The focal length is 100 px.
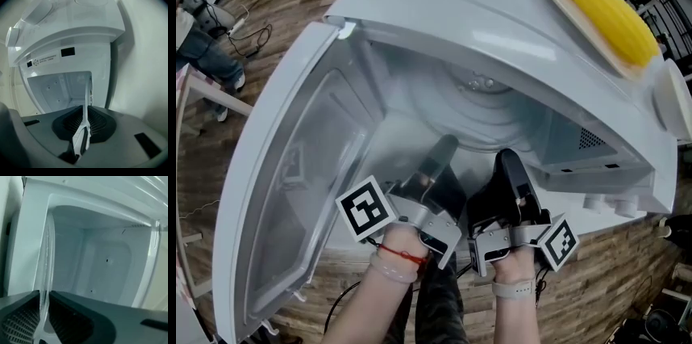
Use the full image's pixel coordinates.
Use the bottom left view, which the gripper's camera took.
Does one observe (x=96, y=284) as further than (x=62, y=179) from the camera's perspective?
Yes

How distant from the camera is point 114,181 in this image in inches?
3.03

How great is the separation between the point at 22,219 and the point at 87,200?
0.241ft

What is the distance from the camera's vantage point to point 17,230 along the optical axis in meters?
0.084

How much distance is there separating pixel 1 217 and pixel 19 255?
46mm

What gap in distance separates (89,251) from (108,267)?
0.340ft

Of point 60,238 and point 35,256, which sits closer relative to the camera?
point 35,256

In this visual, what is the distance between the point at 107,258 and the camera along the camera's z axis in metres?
0.304

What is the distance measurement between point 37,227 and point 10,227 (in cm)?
3.7

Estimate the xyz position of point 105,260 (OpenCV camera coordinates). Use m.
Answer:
(0.060, 0.003, 0.315)

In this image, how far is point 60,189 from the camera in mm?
91

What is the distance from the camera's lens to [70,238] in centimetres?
36.9

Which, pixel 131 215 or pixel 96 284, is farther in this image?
pixel 96 284

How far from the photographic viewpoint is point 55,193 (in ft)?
0.300

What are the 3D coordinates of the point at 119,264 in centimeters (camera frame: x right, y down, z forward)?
(8.2, 1.1, 25.6)

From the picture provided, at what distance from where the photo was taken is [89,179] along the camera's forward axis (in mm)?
74

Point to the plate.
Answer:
[47, 262]

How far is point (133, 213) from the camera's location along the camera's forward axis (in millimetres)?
138
